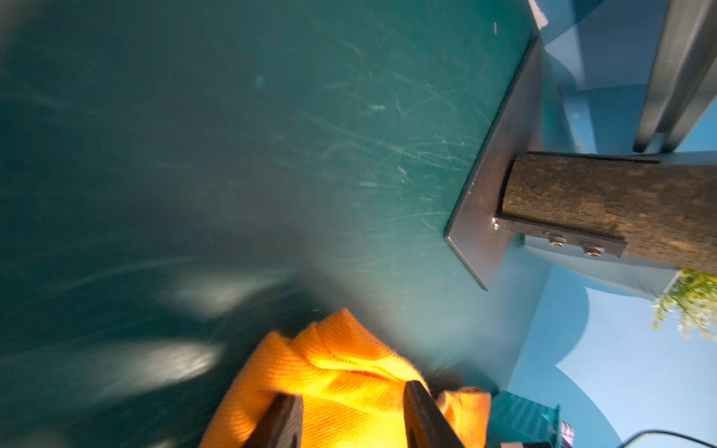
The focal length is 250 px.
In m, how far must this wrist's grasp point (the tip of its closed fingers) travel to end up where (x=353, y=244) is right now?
0.046

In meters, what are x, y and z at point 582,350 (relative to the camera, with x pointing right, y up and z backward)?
(0.590, -0.292, -0.647)

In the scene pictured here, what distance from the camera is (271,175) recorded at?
7.7 centimetres

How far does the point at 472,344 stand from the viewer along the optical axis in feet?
0.905

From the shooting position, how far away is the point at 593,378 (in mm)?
634

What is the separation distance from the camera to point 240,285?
0.078m

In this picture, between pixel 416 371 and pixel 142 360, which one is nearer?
pixel 142 360

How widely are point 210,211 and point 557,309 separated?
878 mm

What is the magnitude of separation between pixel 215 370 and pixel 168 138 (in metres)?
0.066

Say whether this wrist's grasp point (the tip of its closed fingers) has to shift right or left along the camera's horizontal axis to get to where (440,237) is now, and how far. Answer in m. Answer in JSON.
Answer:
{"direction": "right", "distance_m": 0.055}

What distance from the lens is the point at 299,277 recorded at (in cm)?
9.4

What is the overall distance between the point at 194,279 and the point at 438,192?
0.123 meters

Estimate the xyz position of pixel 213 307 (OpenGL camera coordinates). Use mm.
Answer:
(-42, -22, -74)

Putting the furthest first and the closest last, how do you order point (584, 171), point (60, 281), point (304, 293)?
point (584, 171), point (304, 293), point (60, 281)

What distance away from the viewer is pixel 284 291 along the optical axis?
0.296ft

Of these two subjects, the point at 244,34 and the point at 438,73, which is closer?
the point at 244,34

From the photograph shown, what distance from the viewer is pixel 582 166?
0.183 m

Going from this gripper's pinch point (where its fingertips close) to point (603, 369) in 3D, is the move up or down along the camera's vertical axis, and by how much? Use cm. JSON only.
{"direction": "down", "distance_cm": 27.5}

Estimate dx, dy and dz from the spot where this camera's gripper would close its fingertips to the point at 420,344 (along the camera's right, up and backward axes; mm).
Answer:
(47, -28, -87)

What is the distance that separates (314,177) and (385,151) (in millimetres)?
37

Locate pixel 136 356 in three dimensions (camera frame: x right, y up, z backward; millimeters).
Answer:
(-56, -31, -64)

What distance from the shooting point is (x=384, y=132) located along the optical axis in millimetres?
105

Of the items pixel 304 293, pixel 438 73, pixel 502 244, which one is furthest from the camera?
pixel 502 244

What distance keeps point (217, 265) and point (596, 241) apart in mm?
235

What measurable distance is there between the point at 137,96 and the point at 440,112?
0.119m

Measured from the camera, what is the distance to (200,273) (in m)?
0.070
